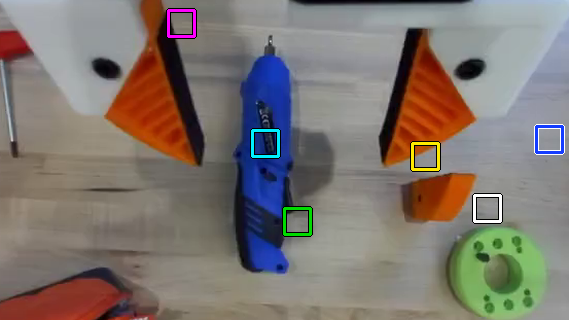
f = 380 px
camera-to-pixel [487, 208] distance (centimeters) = 37.6
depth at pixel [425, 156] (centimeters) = 38.2
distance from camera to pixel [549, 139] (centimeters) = 38.7
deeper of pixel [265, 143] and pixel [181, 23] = pixel [181, 23]
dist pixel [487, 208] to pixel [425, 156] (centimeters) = 8.2
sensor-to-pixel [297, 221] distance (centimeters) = 37.2
